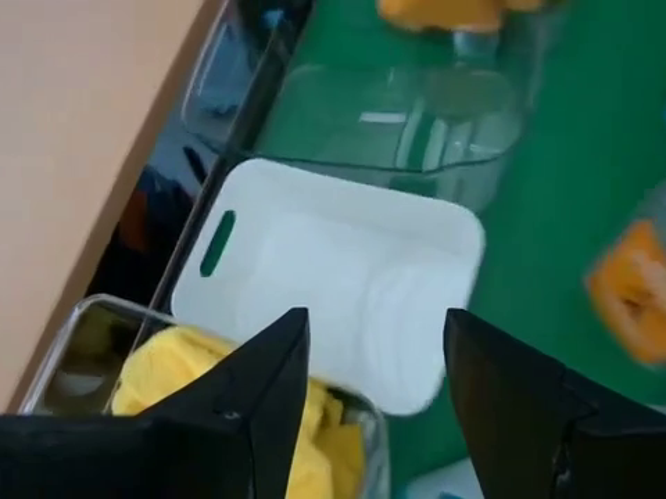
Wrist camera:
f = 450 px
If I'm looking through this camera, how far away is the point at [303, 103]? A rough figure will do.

46 centimeters

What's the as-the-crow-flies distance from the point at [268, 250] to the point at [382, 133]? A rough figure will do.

15 centimeters

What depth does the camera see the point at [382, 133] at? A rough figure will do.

42 centimeters

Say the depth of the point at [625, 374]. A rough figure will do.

30 centimeters

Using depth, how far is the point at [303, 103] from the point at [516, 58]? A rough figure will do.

21 centimeters

